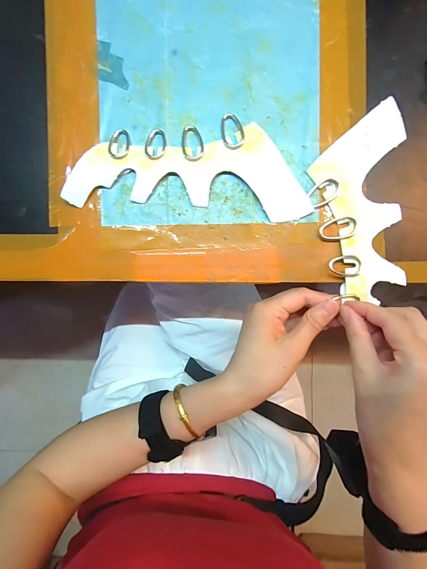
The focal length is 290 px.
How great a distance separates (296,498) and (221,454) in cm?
14.3

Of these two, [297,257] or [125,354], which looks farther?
[125,354]

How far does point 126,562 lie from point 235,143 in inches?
13.29

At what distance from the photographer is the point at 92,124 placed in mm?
273

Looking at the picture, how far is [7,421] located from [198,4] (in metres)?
1.336

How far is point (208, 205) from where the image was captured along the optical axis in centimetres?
26.7

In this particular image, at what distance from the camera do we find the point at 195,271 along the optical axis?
26.6 cm

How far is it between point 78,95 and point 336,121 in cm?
24.2

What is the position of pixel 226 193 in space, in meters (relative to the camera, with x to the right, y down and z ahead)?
(0.012, -0.085, 0.267)

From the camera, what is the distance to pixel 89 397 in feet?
1.482

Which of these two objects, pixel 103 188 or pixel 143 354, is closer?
pixel 103 188

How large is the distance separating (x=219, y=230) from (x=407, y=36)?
241 mm

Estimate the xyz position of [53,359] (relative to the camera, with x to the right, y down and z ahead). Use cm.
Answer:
(-60.4, 28.3, 108.4)

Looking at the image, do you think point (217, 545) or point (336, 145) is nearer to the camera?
point (217, 545)

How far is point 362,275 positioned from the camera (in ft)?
0.835

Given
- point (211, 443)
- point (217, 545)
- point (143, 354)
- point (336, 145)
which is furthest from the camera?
point (143, 354)

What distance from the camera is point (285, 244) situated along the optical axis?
0.263 m

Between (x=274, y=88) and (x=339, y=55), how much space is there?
0.065 metres

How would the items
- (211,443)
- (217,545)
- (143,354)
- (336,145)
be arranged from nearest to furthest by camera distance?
(217,545)
(336,145)
(211,443)
(143,354)

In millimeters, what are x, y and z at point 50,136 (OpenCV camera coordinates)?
(-156, -141, 275)

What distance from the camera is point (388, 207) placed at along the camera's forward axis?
0.256 metres

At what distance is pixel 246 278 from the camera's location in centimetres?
26.6

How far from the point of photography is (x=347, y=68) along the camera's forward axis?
0.860 feet
